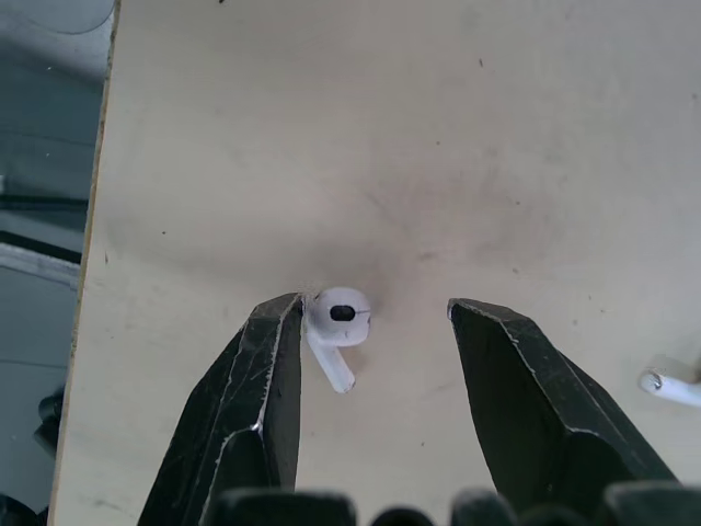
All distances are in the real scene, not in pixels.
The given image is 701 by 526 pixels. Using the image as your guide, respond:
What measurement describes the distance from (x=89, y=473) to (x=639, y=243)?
0.561 ft

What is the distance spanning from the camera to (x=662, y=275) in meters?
0.12

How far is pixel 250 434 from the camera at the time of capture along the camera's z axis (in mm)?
58

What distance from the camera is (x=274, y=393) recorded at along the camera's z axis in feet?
0.21

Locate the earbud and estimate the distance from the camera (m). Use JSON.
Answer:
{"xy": [334, 319], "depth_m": 0.111}

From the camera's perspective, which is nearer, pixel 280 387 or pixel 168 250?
pixel 280 387

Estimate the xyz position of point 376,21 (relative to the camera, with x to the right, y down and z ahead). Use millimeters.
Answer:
(5, -55, 96)

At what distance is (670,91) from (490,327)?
78 millimetres

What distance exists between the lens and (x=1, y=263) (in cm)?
72.1

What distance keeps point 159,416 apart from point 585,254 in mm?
127

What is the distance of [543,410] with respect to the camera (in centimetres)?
6.2

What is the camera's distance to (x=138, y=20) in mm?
94

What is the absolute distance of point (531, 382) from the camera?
6.5 cm

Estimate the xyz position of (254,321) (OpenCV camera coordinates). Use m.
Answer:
(-0.018, 0.010, 0.077)

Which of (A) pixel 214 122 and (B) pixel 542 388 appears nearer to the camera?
(B) pixel 542 388

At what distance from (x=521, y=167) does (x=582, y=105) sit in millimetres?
20

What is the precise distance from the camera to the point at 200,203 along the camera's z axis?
106 mm
